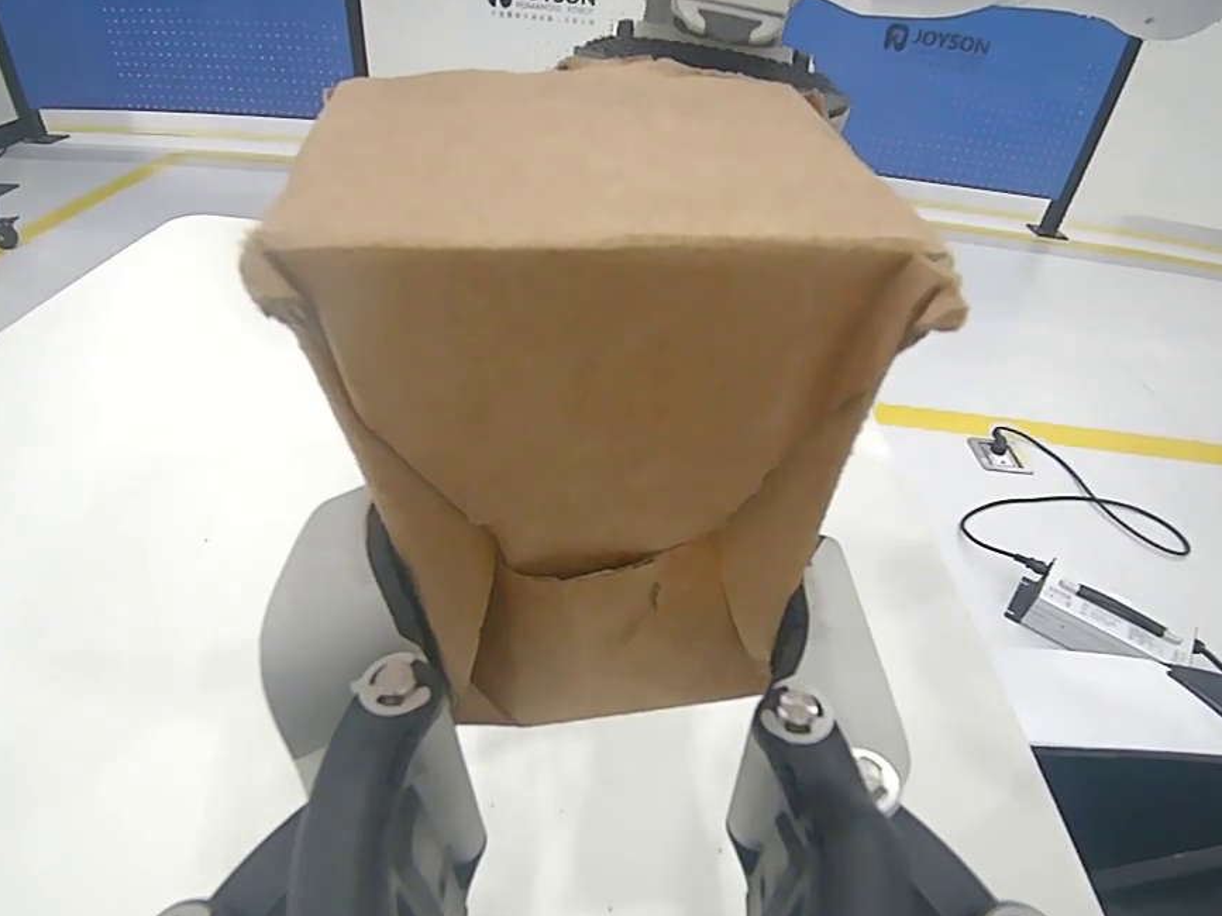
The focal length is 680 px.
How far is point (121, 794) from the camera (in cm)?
22.4
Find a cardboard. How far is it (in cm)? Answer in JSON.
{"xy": [599, 322], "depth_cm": 6.5}
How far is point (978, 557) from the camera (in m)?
1.292
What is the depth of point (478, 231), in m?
0.060
